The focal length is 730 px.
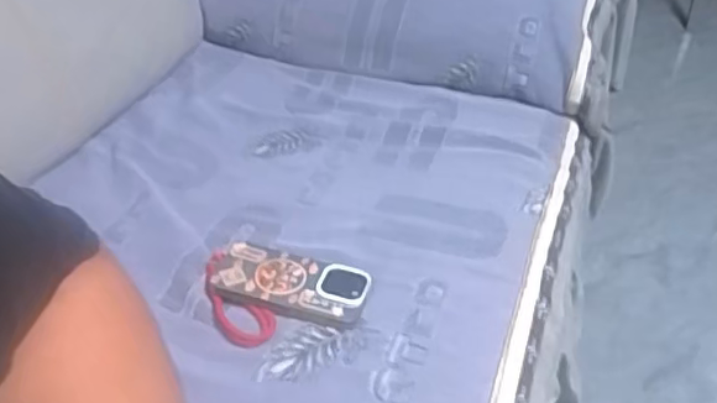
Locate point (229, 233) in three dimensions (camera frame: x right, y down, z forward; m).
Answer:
(-0.137, 0.034, 0.773)

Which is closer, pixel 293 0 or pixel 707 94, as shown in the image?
pixel 293 0

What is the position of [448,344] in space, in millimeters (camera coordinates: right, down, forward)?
(81, 129, 655)

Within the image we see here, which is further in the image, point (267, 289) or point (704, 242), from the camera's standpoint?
point (704, 242)

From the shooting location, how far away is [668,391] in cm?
115.0

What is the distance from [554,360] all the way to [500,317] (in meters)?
0.066

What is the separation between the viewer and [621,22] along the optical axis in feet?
3.544

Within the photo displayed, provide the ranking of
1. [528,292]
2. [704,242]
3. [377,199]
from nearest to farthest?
1. [528,292]
2. [377,199]
3. [704,242]

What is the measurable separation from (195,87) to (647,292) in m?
0.877

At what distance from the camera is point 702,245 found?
1.411 meters

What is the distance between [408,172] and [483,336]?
262mm

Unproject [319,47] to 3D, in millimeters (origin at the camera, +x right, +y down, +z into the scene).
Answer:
(-57, -223, 1055)

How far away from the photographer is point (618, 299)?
1312 mm

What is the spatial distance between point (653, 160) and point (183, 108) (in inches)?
45.35

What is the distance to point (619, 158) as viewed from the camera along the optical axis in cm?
169.9

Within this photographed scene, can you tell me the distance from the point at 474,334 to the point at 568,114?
431 mm

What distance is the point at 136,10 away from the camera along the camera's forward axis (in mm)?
935

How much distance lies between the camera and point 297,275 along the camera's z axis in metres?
0.703

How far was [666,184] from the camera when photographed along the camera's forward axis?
1.544 meters

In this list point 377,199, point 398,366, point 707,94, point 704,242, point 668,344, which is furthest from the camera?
point 707,94

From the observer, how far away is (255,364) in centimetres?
62.8

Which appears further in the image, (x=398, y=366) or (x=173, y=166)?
(x=173, y=166)

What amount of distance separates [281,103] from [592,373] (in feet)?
2.162
